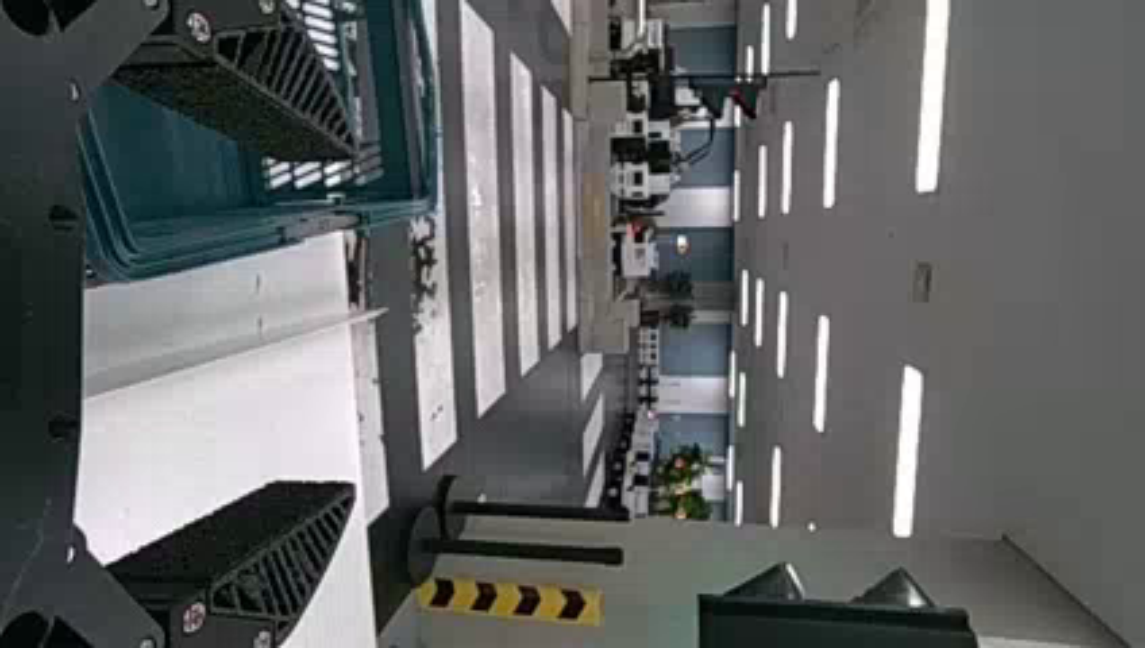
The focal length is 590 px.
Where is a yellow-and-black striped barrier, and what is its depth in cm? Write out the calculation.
Location: (565, 606)
Edges: (419, 593), (599, 609)
Apparent span = √((599 - 419)² + (609 - 593)²) = 181 px
Actual span ≈ 77.3 cm
Depth = focal length · actual span / apparent span = 590 · 77.3 / 181 = 252.0 cm
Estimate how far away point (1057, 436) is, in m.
2.458
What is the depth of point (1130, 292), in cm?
208.1
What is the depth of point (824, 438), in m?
5.990
